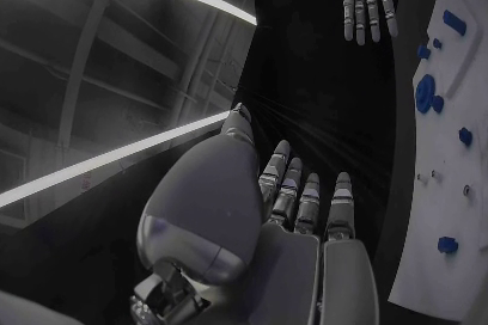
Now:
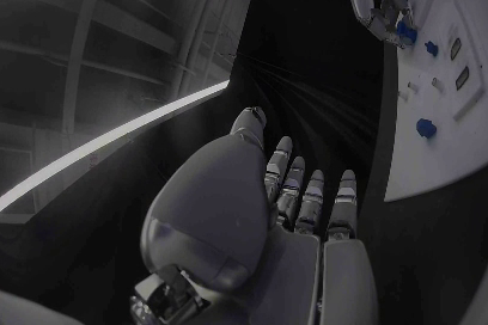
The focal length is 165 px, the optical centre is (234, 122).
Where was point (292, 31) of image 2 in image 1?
[296, 67]
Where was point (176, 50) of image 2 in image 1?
[178, 77]
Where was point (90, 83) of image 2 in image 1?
[90, 99]
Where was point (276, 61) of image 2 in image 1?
[279, 98]
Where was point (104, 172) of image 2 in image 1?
[93, 200]
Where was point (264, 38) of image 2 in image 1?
[267, 73]
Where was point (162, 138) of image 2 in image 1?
[155, 171]
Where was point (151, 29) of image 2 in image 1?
[154, 53]
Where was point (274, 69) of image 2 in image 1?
[276, 106]
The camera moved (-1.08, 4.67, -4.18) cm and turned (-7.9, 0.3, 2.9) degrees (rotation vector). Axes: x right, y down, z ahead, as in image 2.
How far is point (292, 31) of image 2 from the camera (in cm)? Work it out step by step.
Same point in image 1: (296, 67)
Lens distortion: too large to triangulate
Depth by eye: about 96.9 cm
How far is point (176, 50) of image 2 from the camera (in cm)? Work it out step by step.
Same point in image 1: (178, 77)
Lens distortion: too large to triangulate
Depth by eye: about 226.3 cm
